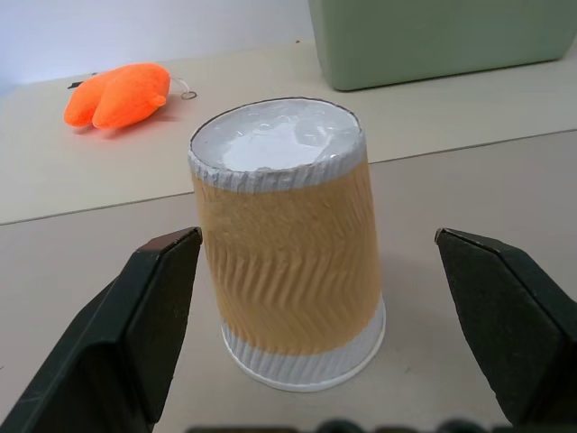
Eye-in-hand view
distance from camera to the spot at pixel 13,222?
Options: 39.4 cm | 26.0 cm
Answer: 26.0 cm
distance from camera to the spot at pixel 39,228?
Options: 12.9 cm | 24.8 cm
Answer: 24.8 cm
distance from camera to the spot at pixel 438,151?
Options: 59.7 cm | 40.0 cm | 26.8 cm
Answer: 26.8 cm
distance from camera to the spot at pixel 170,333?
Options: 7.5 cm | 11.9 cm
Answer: 7.5 cm
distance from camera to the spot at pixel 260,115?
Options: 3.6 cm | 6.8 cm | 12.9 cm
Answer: 12.9 cm
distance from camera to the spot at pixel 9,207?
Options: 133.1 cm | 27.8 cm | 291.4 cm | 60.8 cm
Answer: 27.8 cm
